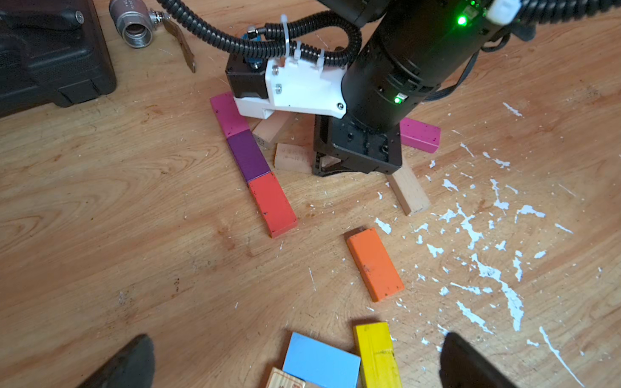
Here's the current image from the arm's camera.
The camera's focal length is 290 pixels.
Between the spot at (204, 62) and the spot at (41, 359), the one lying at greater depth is the spot at (204, 62).
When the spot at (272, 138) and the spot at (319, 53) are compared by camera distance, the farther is the spot at (272, 138).
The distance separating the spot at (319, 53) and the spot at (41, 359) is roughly 32.2 centimetres.
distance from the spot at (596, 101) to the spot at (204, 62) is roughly 54.4 centimetres
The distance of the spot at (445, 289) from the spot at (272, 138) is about 23.2 centimetres.
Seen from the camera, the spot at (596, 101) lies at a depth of 41.3 centimetres.
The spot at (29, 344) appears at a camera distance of 23.2 centimetres.
